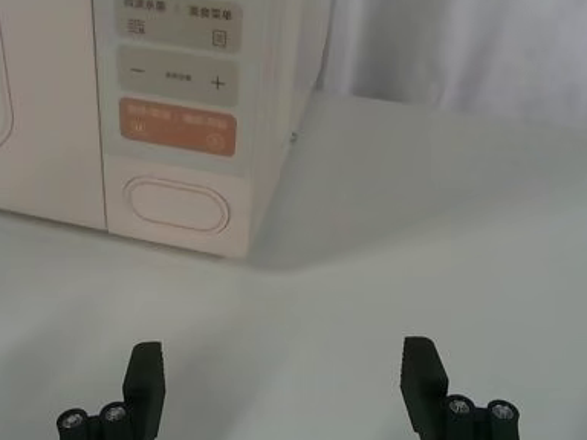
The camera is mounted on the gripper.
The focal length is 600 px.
I'd like the real length of the button at <161, 200>, please. Report lengths in mm. No need to be exact. Spell it out.
Fifty-six millimetres
Depth reading at the button at <161, 200> in mm? No need to be exact. Spell it out.
Three hundred seventeen millimetres
